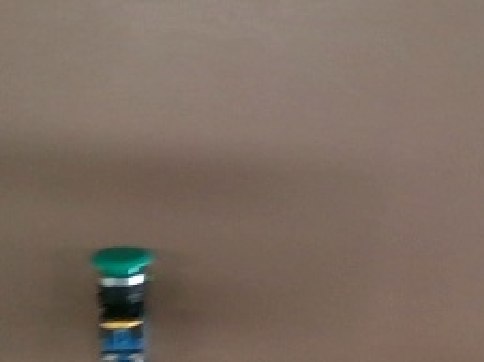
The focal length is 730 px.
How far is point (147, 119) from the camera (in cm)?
47.1
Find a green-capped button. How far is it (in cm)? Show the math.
Position in the image: (113, 261)
Edges: (92, 261), (152, 261)
Size in pixels = 152 - 92 = 60 px
Physical size ≈ 3.8 cm
Depth = focal length · physical size / size in pixels = 730 · 3.8 / 60 = 46.2 cm
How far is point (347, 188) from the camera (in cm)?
49.8
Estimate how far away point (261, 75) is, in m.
0.47
